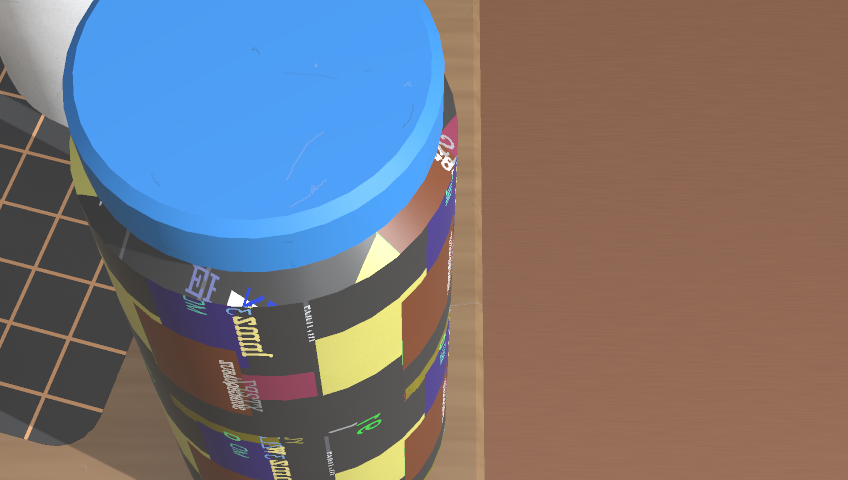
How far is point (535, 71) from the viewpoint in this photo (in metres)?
1.327

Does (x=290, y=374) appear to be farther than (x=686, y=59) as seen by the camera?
No

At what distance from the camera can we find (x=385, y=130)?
0.736 ft

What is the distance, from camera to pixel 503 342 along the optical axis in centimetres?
120.1

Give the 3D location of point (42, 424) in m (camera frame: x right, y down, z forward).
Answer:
(-0.094, 0.045, 0.364)

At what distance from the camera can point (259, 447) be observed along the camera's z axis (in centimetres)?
29.0

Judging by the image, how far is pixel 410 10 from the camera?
23.5cm

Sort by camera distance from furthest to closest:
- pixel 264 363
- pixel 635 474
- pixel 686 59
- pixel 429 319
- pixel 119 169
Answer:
1. pixel 686 59
2. pixel 635 474
3. pixel 429 319
4. pixel 264 363
5. pixel 119 169

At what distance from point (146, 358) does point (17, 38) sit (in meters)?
0.126

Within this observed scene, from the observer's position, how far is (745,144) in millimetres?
1291

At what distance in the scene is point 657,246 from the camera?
1.244 meters

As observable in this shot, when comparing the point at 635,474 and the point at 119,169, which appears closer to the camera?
the point at 119,169

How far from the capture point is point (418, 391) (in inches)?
11.68

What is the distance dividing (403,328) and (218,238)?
54 mm

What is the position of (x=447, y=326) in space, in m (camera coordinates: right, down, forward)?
(0.005, 0.018, 0.301)

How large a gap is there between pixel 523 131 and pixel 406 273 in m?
1.060

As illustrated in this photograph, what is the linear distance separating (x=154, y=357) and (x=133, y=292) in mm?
29

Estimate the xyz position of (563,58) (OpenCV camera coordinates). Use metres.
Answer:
(0.126, -0.163, 1.333)

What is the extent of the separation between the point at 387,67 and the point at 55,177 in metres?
0.192

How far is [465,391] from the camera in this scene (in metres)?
0.369

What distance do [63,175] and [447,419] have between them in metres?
0.124

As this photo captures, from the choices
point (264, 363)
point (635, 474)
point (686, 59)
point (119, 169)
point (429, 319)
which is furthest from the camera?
point (686, 59)

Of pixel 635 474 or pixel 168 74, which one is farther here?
pixel 635 474
